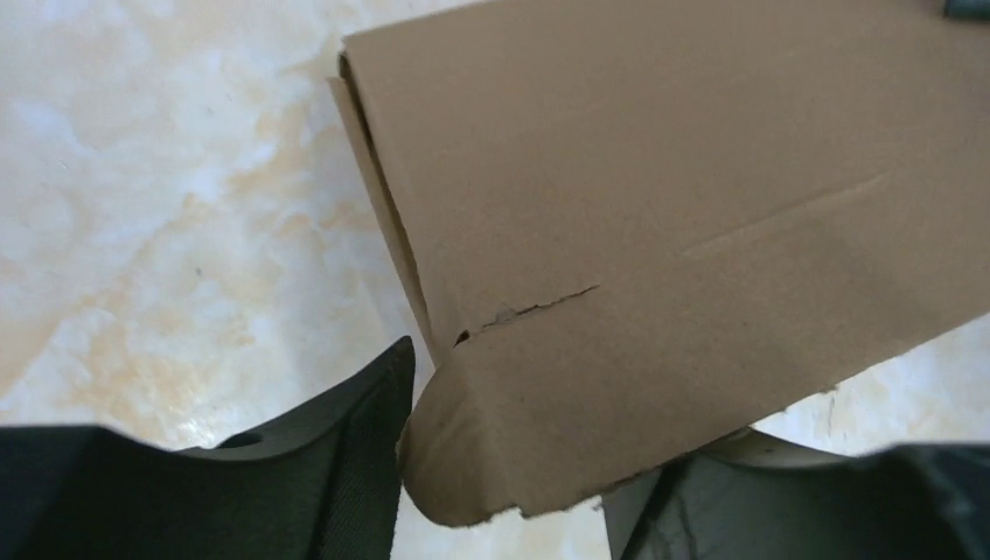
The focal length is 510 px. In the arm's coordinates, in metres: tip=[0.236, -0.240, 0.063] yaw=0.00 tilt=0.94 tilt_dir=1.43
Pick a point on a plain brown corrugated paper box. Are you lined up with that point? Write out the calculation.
Plain brown corrugated paper box: at (682, 201)
Where the gripper would land if it went straight down: (503, 345)
Error right in the picture ≈ 0.034 m
Error up in the picture ≈ 0.036 m
Picture right, in the arm's axes = (cos(yaw), sin(yaw)) = (cos(0.00), sin(0.00)) = (1.000, 0.000)
Picture up, in the arm's axes = (-sin(yaw), cos(yaw)) = (0.000, 1.000)
Move = error right × picture right + error up × picture up = 0.034 × (1.000, 0.000) + 0.036 × (0.000, 1.000) = (0.034, 0.036) m
Target = tip + move = (0.236, -0.240) + (0.034, 0.036) = (0.270, -0.204) m
Distance to move = √(0.034² + 0.036²) = 0.050 m
Lined up (within 0.02 m)? 0.050 ≥ 0.02, so no
